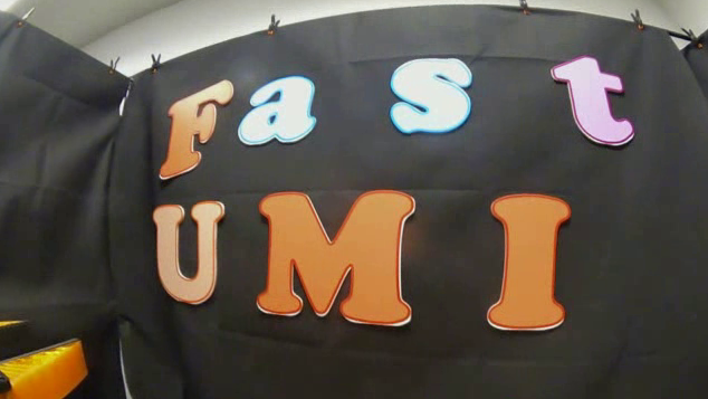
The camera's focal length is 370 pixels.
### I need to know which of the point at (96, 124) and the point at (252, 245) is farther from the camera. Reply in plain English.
Between the point at (96, 124) and the point at (252, 245), the greater distance from the camera belongs to the point at (96, 124).

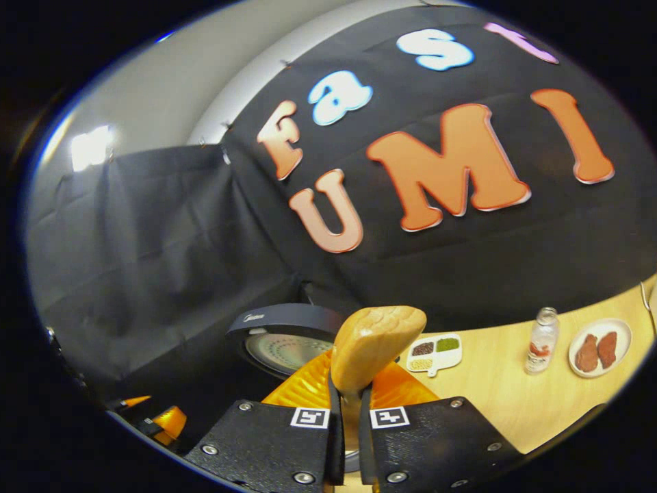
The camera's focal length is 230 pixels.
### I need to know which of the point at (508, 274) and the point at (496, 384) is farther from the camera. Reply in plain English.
Between the point at (508, 274) and the point at (496, 384), the greater distance from the camera belongs to the point at (508, 274).

